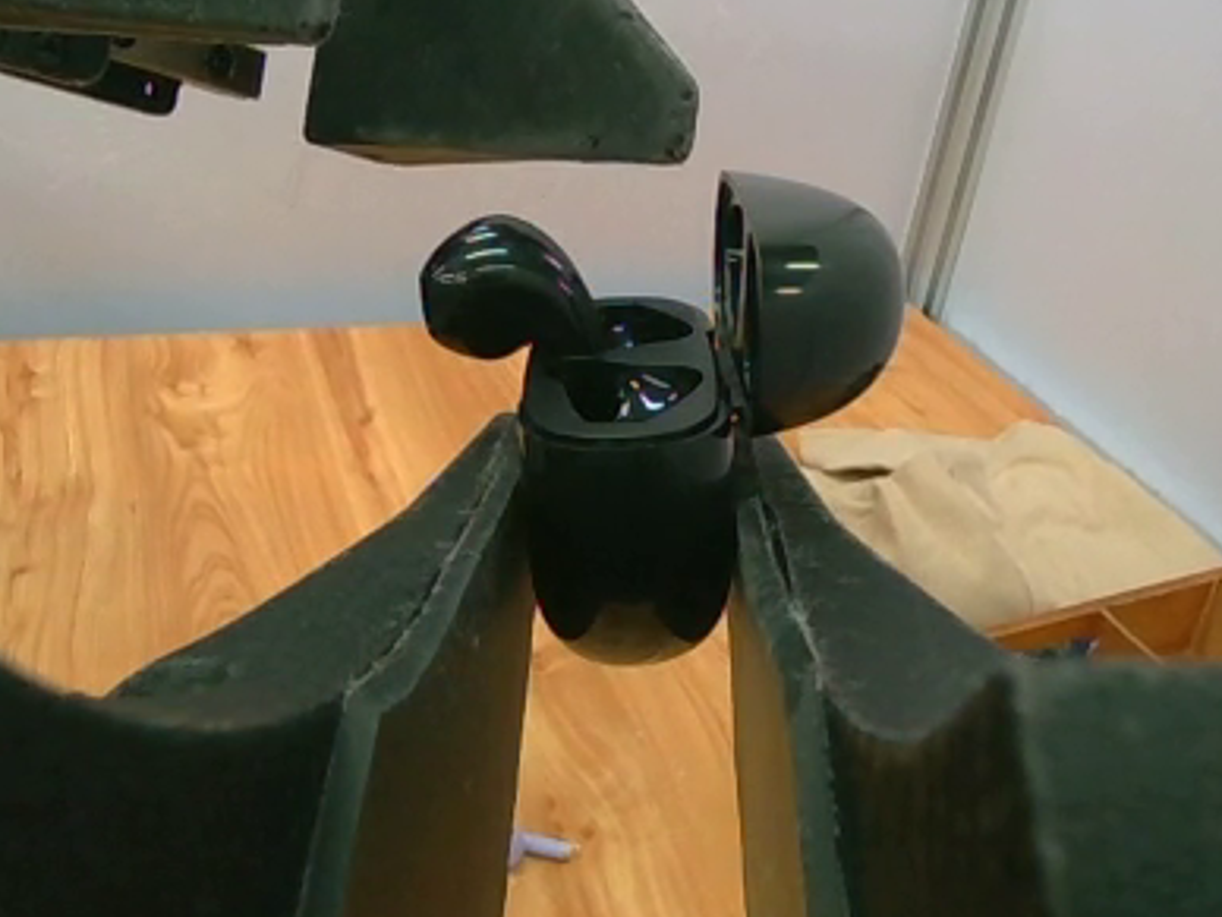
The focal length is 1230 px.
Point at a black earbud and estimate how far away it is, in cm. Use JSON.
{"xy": [502, 291], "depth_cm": 12.2}
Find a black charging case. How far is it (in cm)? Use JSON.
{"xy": [625, 524], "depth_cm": 11.1}
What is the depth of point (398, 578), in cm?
9.4
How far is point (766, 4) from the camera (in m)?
0.840
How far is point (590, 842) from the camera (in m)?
0.449
